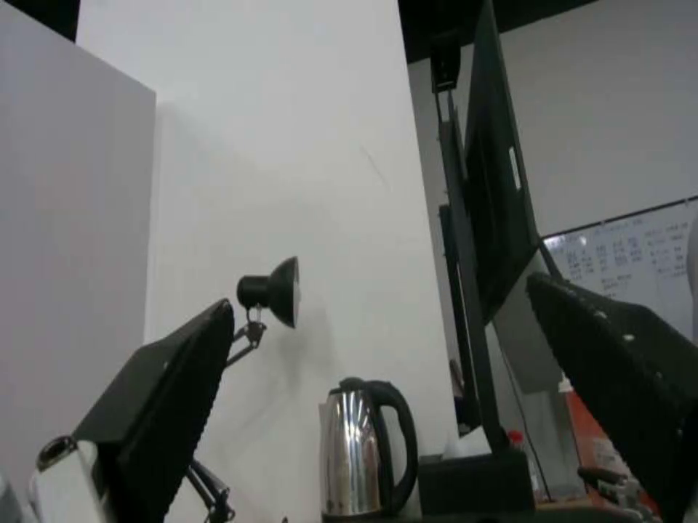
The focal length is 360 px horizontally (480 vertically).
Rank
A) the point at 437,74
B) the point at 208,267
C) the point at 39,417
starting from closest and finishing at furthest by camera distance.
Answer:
the point at 39,417 → the point at 208,267 → the point at 437,74

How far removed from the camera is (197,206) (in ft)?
3.259

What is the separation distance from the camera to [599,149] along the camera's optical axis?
2.526m

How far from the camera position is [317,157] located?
92.8cm

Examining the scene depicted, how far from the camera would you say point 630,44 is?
2.607m

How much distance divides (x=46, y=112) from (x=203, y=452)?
2.341 ft

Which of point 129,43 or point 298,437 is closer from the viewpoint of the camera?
point 298,437

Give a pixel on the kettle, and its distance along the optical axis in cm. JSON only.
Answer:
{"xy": [363, 451], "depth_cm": 68.3}

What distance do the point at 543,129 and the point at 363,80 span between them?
2310mm

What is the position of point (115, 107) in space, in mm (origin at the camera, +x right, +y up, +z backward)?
(-634, 323, -951)

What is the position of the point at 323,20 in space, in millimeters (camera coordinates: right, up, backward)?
(-71, 518, -990)

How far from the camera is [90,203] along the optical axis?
0.874 metres

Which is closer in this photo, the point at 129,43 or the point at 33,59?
the point at 33,59

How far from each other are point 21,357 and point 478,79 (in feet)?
3.766

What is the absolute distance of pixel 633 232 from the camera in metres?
2.319

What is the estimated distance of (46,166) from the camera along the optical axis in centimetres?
80.0

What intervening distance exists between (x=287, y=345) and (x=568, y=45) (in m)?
3.019

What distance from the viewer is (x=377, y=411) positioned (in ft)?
2.384
